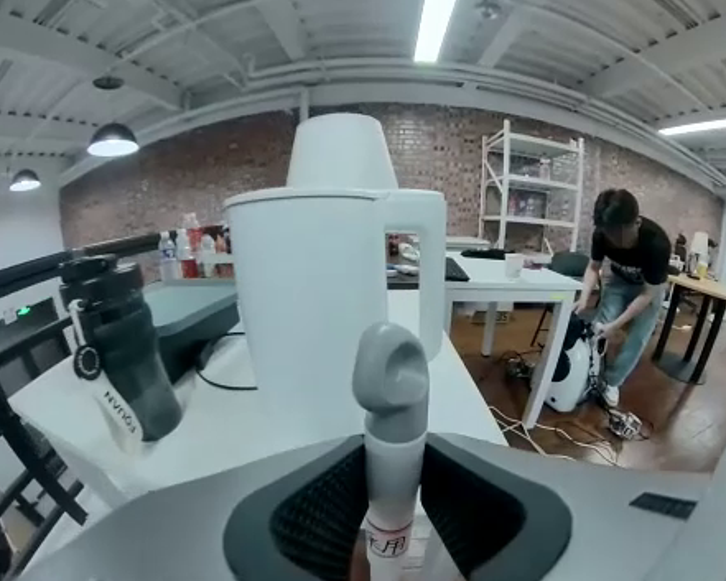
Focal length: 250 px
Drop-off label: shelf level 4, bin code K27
**Range to the spot at (x=410, y=91)? Measure in cm.**
262.3

**depth check: the white jug seen at (x=318, y=302) vs the point seen at (x=394, y=418), which is farther**
white jug

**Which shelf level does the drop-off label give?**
The label gives shelf level 4.

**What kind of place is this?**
A workshop or office with brick walls

**Which is more close to camera, the spot at (x=257, y=132) or the spot at (x=311, y=326)?**
spot at (x=311, y=326)

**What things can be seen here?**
A white jug, a dark bottle, plastic drink bottles, tables, a shelf, hanging lamps, cables and a person

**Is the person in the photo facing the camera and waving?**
No, the person is bending over with their head down.

